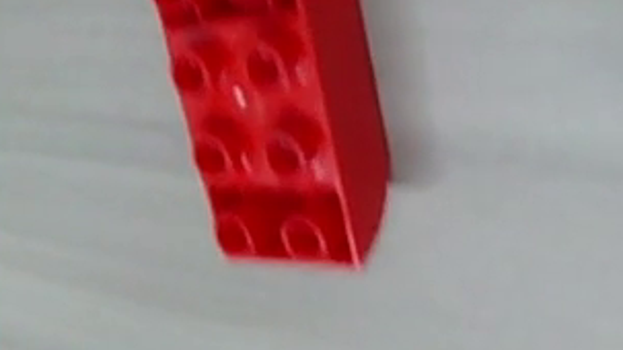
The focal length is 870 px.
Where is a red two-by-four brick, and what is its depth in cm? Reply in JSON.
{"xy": [268, 89], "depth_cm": 14.5}
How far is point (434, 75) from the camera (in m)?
0.155
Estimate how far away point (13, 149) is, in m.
0.217
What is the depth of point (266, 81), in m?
0.145
